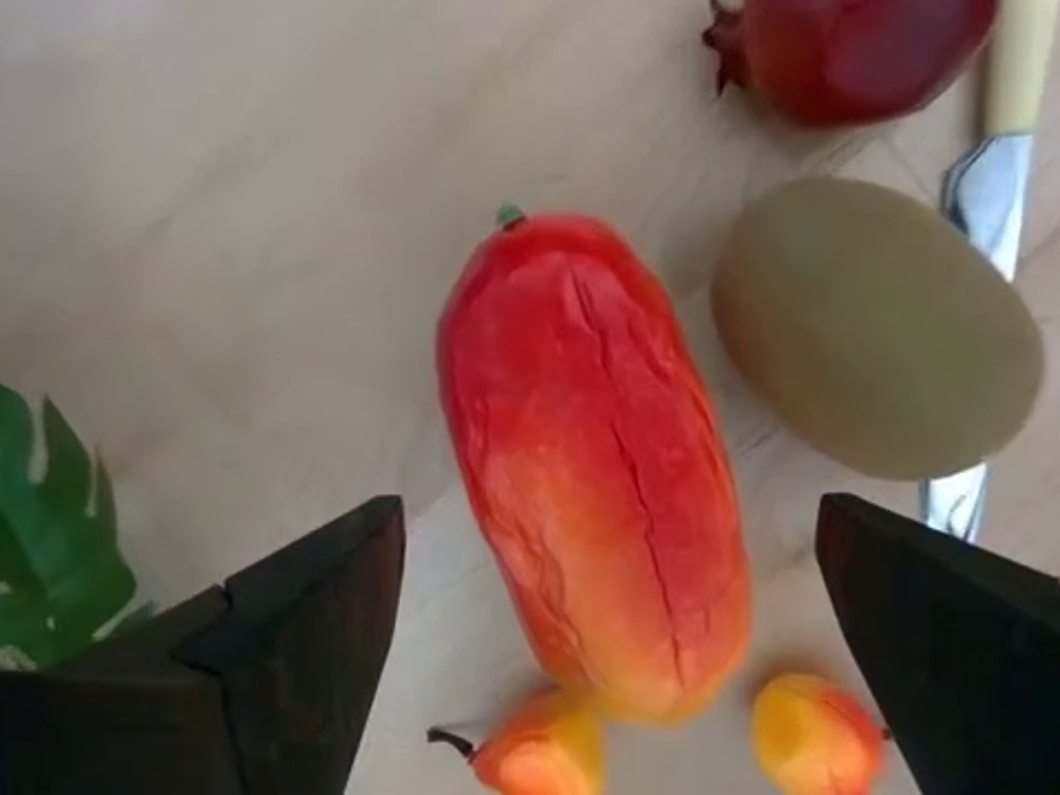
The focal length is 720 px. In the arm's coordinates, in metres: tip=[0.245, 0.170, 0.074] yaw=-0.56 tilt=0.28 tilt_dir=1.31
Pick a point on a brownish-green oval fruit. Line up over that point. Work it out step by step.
Brownish-green oval fruit: at (877, 330)
Spot straight below the gripper: (607, 495)
Gap right in the image ≈ 0.047 m
Gap up in the image ≈ 0.030 m
Image right, in the arm's axes = (cos(yaw), sin(yaw)) = (cos(-0.56), sin(-0.56)) = (0.847, -0.531)
Image up, in the arm's axes = (-sin(yaw), cos(yaw)) = (0.531, 0.847)
Move = gap right × image right + gap up × image up = 0.047 × (0.847, -0.531) + 0.030 × (0.531, 0.847) = (0.056, 0.000) m
Target = tip + move = (0.245, 0.170) + (0.056, 0.000) = (0.301, 0.170) m
Length of the move = √(0.056² + 0.000²) = 0.056 m
Lined up already (within 0.02 m)? 0.056 ≥ 0.02, so no
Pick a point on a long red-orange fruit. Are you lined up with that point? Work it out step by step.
Long red-orange fruit: at (584, 427)
Spot straight below the gripper: (607, 495)
Gap right in the image ≈ -0.004 m
Gap up in the image ≈ 0.013 m
Image right, in the arm's axes = (cos(yaw), sin(yaw)) = (cos(-0.56), sin(-0.56)) = (0.847, -0.531)
Image up, in the arm's axes = (-sin(yaw), cos(yaw)) = (0.531, 0.847)
Move = gap right × image right + gap up × image up = -0.004 × (0.847, -0.531) + 0.013 × (0.531, 0.847) = (0.004, 0.013) m
Target = tip + move = (0.245, 0.170) + (0.004, 0.013) = (0.249, 0.183) m
Length of the move = √(0.004² + 0.013²) = 0.014 m
Lined up (within 0.02 m)? 0.014 < 0.02, so yes
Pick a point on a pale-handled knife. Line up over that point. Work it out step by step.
Pale-handled knife: at (986, 186)
Spot straight below the gripper: (607, 495)
Gap right in the image ≈ 0.086 m
Gap up in the image ≈ 0.064 m
Image right, in the arm's axes = (cos(yaw), sin(yaw)) = (cos(-0.56), sin(-0.56)) = (0.847, -0.531)
Image up, in the arm's axes = (-sin(yaw), cos(yaw)) = (0.531, 0.847)
Move = gap right × image right + gap up × image up = 0.086 × (0.847, -0.531) + 0.064 × (0.531, 0.847) = (0.107, 0.009) m
Target = tip + move = (0.245, 0.170) + (0.107, 0.009) = (0.352, 0.179) m
Length of the move = √(0.107² + 0.009²) = 0.107 m
Lined up already (within 0.02 m)? 0.107 ≥ 0.02, so no
